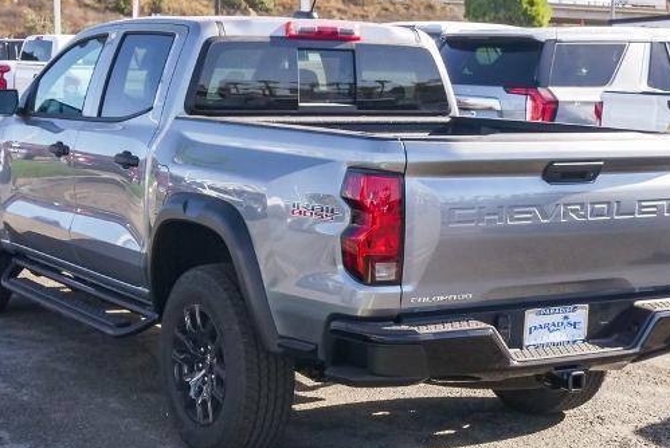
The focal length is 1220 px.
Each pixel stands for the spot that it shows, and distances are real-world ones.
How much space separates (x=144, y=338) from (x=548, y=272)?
3415mm

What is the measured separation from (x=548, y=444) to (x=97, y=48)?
326 cm

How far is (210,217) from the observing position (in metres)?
5.21

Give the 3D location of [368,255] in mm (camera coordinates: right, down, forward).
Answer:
(124, 117, 4504)

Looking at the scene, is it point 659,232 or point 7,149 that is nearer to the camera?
point 659,232

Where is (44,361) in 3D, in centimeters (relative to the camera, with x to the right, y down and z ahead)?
(-166, 79, 694)

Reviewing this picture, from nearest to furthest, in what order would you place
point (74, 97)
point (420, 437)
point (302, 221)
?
point (302, 221)
point (420, 437)
point (74, 97)

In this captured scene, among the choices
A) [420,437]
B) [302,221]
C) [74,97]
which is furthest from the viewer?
[74,97]

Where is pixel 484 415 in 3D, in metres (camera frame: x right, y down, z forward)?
(0.76, 0.97, 6.20)

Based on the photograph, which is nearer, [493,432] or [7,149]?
[493,432]

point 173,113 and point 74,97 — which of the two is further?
point 74,97

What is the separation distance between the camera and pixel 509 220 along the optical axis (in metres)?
4.69

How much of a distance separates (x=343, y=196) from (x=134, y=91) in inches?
83.2

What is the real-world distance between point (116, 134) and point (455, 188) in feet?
7.52

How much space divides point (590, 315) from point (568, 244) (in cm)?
36

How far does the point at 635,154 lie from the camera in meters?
4.98

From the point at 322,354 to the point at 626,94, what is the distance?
540 cm

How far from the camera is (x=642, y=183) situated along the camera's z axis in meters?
5.03

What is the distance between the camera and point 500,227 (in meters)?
4.68

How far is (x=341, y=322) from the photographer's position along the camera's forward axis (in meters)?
4.60

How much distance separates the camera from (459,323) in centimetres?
463

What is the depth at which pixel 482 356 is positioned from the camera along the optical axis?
4.63 metres

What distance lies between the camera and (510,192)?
468cm
